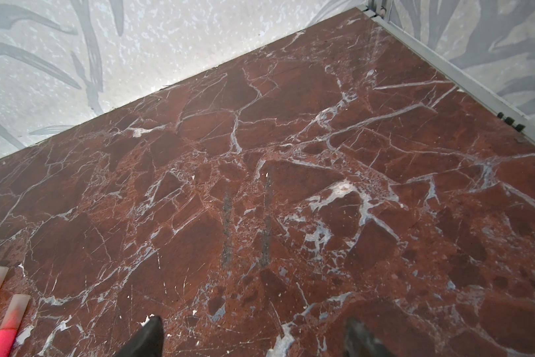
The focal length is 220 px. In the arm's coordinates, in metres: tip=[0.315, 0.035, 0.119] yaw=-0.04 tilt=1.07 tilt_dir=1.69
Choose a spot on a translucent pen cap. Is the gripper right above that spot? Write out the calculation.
Translucent pen cap: pixel (20, 300)
Going straight down, the gripper lands at: (285, 341)
Error right in the image ≈ -0.308 m
Error up in the image ≈ 0.045 m
Image right, in the arm's axes = (cos(yaw), sin(yaw)) = (cos(-0.04), sin(-0.04)) = (0.999, -0.040)
Image up, in the arm's axes = (-sin(yaw), cos(yaw)) = (0.040, 0.999)
Move = error right * image right + error up * image up = -0.308 * (0.999, -0.040) + 0.045 * (0.040, 0.999) = (-0.306, 0.057) m
Goal = tip + move = (0.315, 0.035) + (-0.306, 0.057) = (0.009, 0.092) m
Distance to move = sqrt((-0.306)^2 + 0.057^2) = 0.311 m
Lined up (within 0.02 m)? 0.311 >= 0.02, so no
